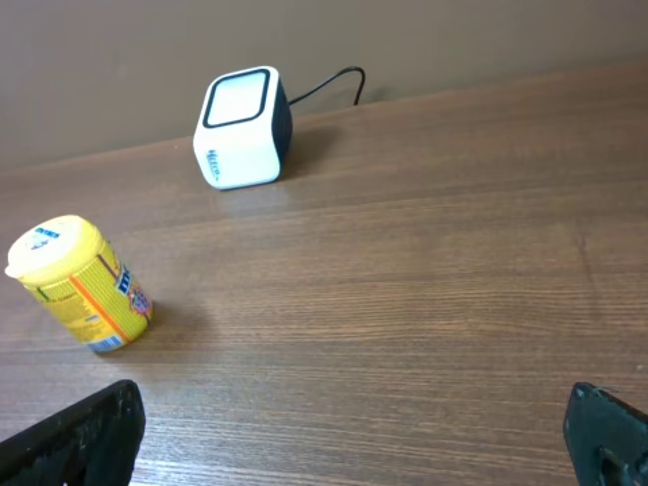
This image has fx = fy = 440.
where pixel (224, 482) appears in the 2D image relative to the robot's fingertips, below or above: below
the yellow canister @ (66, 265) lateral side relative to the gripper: left
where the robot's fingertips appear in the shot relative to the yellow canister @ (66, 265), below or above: below
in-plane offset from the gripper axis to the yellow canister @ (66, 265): left 18.4 centimeters and down 5.7 centimeters
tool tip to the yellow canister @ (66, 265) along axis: 17.2 centimeters
